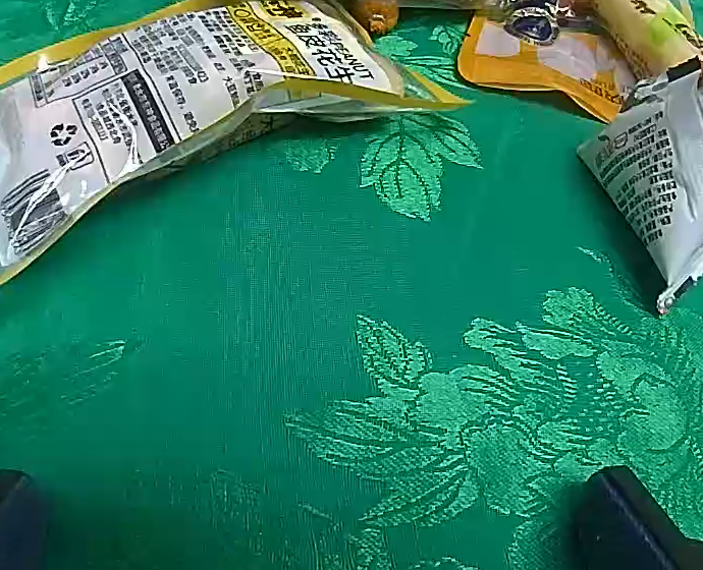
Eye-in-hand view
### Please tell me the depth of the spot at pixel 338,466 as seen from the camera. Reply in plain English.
Looking through the camera, the spot at pixel 338,466 is about 11.6 cm away.

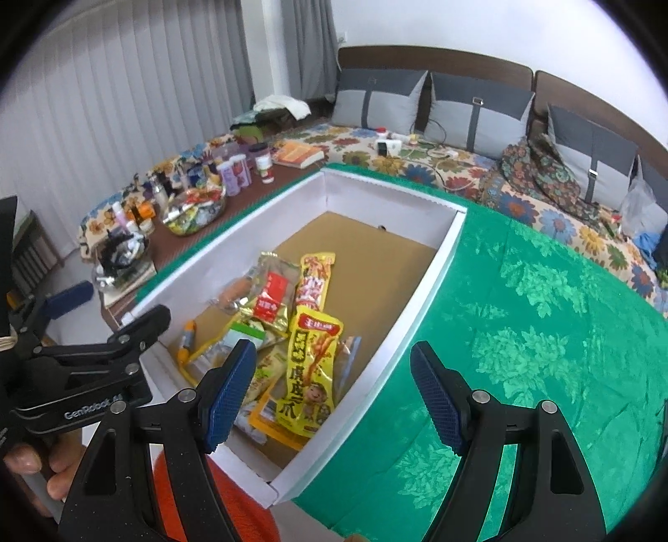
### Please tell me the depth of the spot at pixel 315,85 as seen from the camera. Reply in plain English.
Looking through the camera, the spot at pixel 315,85 is about 148.1 cm away.

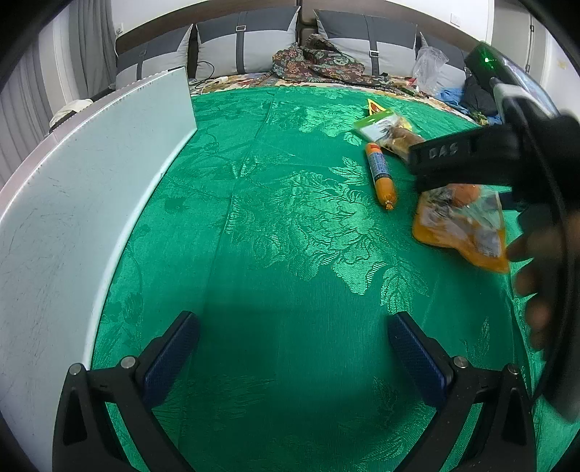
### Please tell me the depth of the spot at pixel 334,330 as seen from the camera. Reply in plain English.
Looking through the camera, the spot at pixel 334,330 is about 10.9 cm away.

